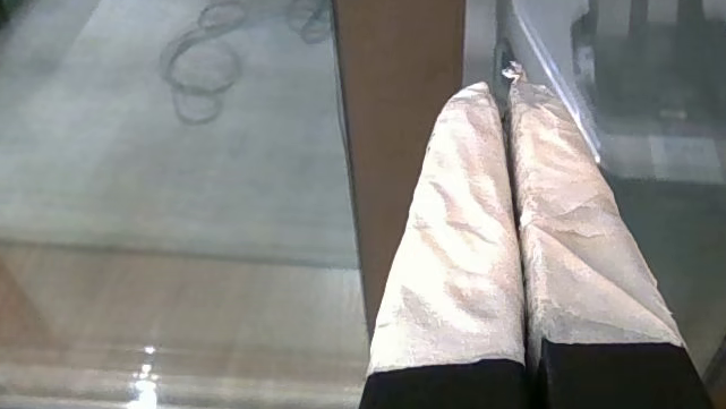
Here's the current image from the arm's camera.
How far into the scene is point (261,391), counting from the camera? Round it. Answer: It's 43 in away.
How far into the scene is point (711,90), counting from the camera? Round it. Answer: It's 23 in away.
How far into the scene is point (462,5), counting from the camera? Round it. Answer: It's 18 in away.
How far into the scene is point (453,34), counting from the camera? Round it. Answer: It's 19 in away.
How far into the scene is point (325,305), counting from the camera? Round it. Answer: It's 36 in away.
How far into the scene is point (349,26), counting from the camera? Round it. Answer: It's 19 in away.
